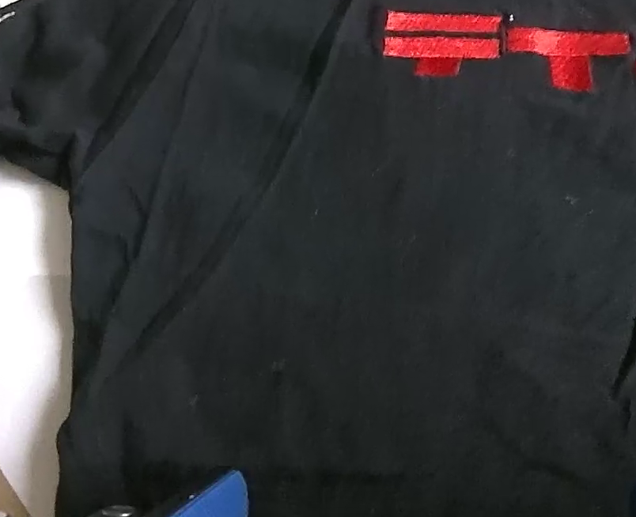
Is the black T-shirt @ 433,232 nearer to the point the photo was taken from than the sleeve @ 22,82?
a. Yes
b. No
a. Yes
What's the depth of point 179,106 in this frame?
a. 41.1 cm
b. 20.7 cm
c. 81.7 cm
b. 20.7 cm
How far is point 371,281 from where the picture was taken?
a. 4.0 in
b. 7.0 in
b. 7.0 in
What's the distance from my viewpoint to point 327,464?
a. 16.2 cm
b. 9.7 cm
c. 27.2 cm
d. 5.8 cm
a. 16.2 cm
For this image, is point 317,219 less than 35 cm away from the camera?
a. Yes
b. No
a. Yes
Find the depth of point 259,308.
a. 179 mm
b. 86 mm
a. 179 mm
